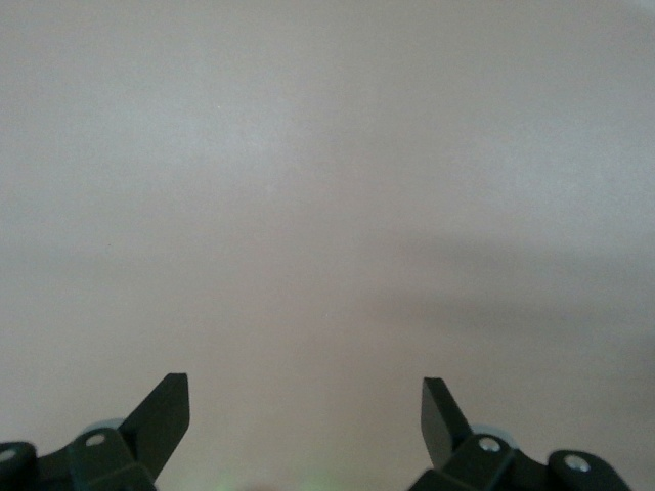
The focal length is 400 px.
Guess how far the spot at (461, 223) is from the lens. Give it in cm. 58.3 centimeters.
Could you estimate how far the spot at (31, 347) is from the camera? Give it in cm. 63.8 centimeters.
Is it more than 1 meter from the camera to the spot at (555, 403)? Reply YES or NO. NO.
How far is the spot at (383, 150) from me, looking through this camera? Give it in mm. 570 millimeters.
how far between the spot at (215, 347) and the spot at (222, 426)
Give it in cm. 13.8 centimeters.
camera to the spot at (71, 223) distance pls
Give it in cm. 60.2 centimeters.
